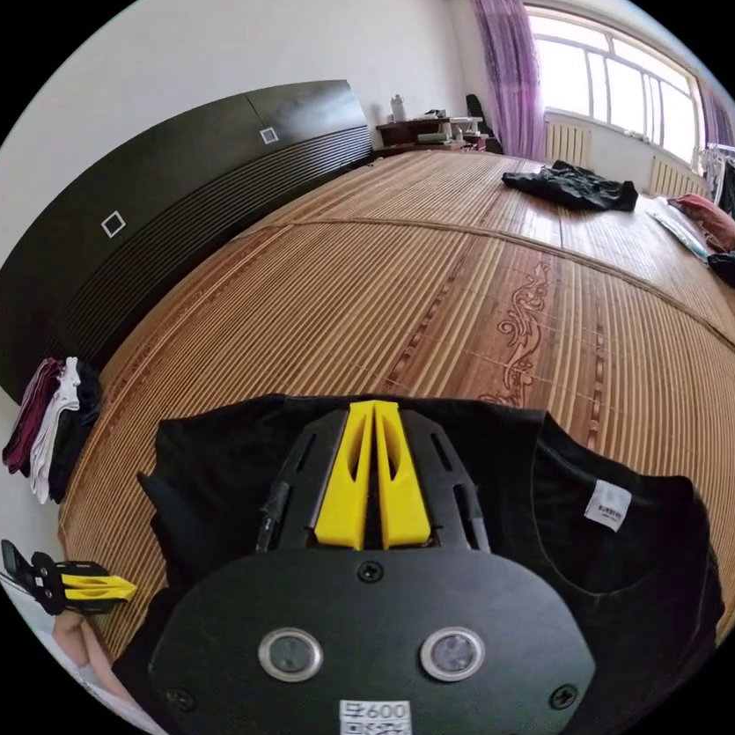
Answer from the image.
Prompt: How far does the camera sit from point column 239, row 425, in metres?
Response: The estimated depth of point column 239, row 425 from the camera is 0.296 m.

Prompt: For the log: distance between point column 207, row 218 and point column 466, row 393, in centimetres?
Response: The vector from point column 207, row 218 to point column 466, row 393 has a length of 126.1 cm.

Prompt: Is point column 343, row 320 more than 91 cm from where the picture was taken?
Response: no

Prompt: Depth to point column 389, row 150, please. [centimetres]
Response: Point column 389, row 150 is at a depth of 138.1 cm.

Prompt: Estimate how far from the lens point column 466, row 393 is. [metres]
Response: Point column 466, row 393 appears at a camera distance of 0.259 m.

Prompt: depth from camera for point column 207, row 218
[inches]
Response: Relative to the camera, point column 207, row 218 sits at a depth of 34.6 in.

